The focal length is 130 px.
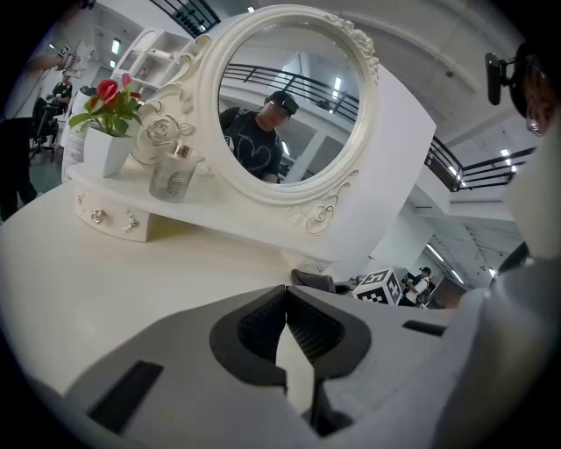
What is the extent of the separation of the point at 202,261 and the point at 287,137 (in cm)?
318.3

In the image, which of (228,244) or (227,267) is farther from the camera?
(228,244)

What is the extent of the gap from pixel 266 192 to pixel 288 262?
242 millimetres

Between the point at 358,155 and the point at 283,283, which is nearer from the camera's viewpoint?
the point at 283,283

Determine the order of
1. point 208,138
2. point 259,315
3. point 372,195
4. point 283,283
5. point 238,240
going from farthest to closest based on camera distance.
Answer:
point 372,195 > point 238,240 > point 283,283 > point 208,138 > point 259,315

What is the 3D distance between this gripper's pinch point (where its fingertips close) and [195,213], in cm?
20.2

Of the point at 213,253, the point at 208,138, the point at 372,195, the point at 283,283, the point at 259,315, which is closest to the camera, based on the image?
the point at 259,315

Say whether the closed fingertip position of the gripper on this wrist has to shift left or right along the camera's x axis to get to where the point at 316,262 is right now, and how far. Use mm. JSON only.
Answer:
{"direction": "right", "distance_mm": 104}

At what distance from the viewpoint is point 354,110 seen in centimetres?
239.1

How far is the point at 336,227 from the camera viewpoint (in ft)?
1.795

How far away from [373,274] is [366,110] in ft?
1.825

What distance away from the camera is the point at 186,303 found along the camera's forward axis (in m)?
0.152

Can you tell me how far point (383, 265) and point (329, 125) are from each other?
3715 millimetres

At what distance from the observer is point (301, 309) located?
81 mm

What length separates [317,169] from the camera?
2.875 metres

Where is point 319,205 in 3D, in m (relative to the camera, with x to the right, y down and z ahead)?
(0.130, -0.057, 0.457)

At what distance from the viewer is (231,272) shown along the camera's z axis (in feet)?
0.877

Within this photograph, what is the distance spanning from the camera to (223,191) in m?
0.309

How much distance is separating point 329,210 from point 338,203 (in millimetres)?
49

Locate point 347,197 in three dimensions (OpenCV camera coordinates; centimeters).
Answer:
(25.8, -9.5, 49.2)

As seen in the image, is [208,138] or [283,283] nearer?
[208,138]

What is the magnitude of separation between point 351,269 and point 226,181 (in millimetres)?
843

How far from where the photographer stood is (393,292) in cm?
18.4

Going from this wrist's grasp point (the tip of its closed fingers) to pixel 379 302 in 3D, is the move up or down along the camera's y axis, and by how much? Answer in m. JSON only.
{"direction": "down", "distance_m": 0.092}

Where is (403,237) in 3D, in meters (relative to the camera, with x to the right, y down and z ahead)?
(3.230, 0.418, 2.797)

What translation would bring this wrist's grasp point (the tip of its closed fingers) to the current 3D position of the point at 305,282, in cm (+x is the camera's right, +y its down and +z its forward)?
(5.0, 10.3, 20.8)

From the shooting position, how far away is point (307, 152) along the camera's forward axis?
2778 mm
